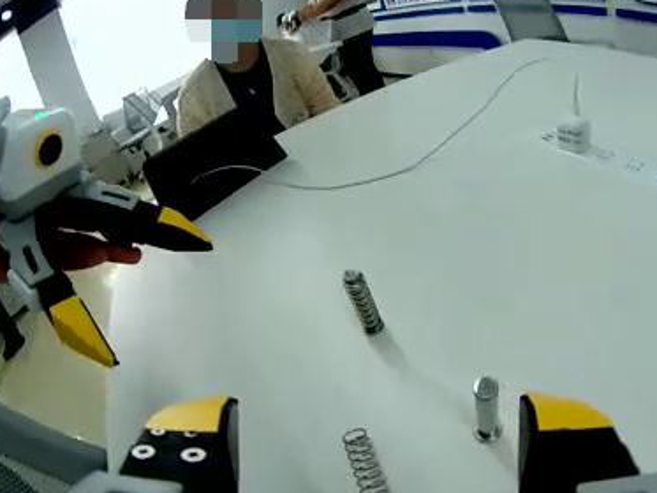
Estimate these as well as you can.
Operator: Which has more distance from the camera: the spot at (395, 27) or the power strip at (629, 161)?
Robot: The spot at (395, 27).
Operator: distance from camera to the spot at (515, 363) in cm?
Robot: 20.7cm.
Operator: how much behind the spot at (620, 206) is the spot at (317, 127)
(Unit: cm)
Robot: 43.1cm.
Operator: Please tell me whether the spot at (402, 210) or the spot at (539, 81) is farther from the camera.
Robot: The spot at (539, 81).
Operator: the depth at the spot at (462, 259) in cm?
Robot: 29.7cm.
